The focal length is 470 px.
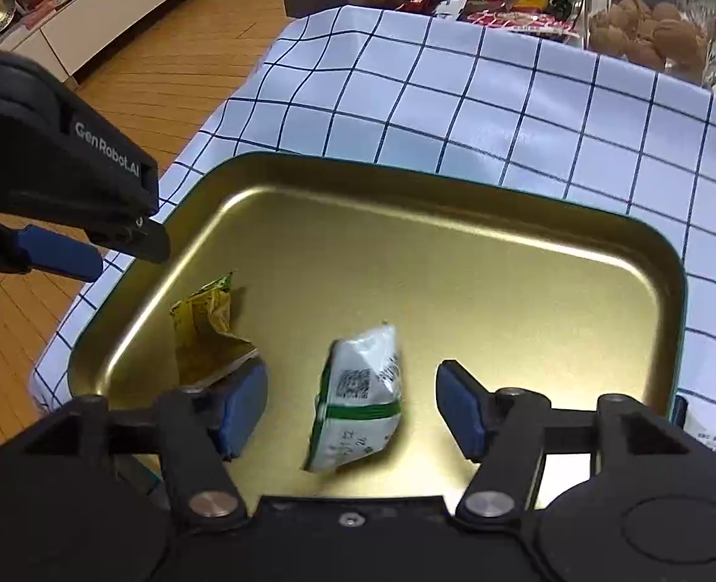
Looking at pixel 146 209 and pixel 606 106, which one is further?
pixel 606 106

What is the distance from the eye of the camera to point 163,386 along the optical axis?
0.848ft

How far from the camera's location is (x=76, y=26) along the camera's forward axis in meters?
1.28

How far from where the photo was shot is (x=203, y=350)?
0.24m

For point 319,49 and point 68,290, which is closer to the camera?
point 319,49

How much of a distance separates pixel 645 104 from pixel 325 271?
0.23 metres

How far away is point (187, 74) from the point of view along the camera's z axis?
3.836ft

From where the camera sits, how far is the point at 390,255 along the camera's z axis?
272 millimetres

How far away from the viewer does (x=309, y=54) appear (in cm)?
34.1

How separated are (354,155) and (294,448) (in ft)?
0.62

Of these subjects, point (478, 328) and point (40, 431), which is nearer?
point (40, 431)

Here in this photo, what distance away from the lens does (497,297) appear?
0.789ft

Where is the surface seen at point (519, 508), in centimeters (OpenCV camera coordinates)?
(2.2, 3.0, 5.7)

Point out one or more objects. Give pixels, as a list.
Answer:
- white-and-green packet (359, 396)

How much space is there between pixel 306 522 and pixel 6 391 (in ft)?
3.02

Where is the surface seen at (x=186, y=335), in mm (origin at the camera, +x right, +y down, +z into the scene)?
(-94, 25, 246)

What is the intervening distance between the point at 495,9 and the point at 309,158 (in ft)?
0.73

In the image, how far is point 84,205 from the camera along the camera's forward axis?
0.405 feet
